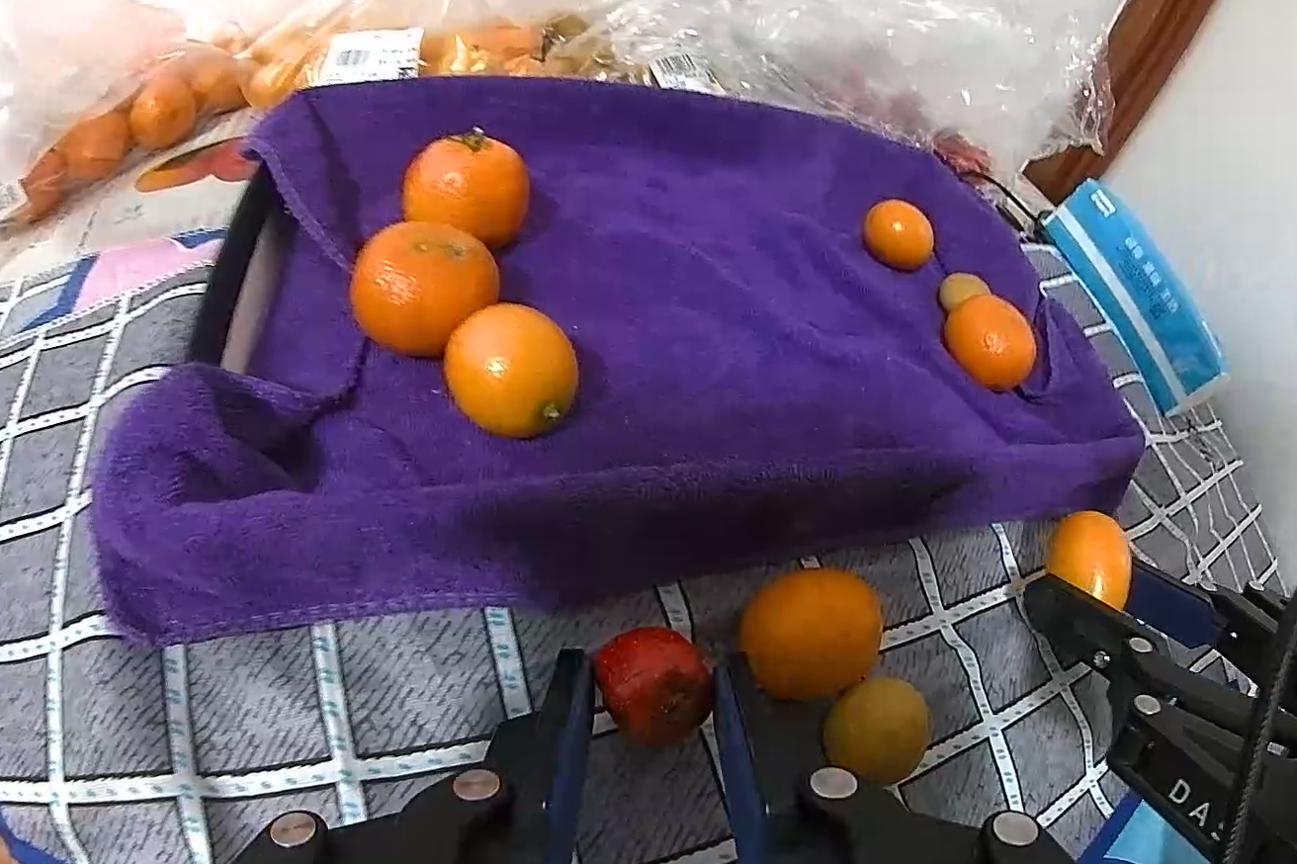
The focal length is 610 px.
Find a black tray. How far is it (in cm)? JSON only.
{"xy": [217, 294], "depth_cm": 12.7}
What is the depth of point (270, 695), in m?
0.11
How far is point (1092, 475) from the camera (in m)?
0.18
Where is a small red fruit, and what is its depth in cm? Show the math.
Position in the image: (662, 664)
Opposite edges: (634, 627), (679, 742)
Size in pixels = sqrt((679 - 634)^2 + (742 - 627)^2) = 123 px
True size ≈ 2.5 cm
Distance from the camera = focal length * true size / size in pixels = 610 * 2.5 / 123 = 12.4 cm
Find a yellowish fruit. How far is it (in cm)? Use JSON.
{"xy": [878, 729], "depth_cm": 12.7}
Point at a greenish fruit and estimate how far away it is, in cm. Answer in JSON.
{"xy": [964, 289], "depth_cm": 22.8}
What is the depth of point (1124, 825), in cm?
14.0
